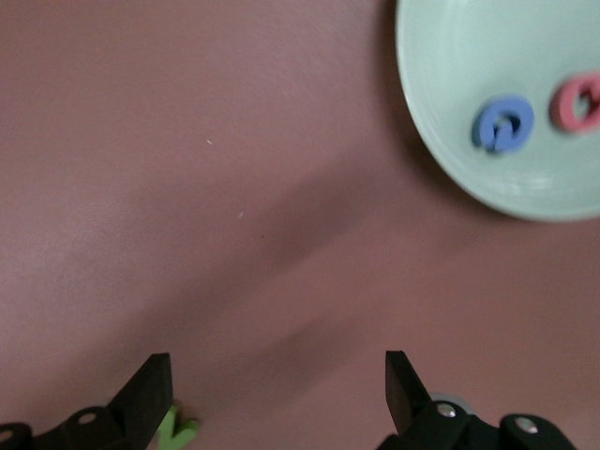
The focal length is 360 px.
**Question:** Where in the image can you see the red letter?
**Answer:** (577, 104)

**Question:** Give the pixel coordinates of the blue letter.
**Answer:** (502, 126)

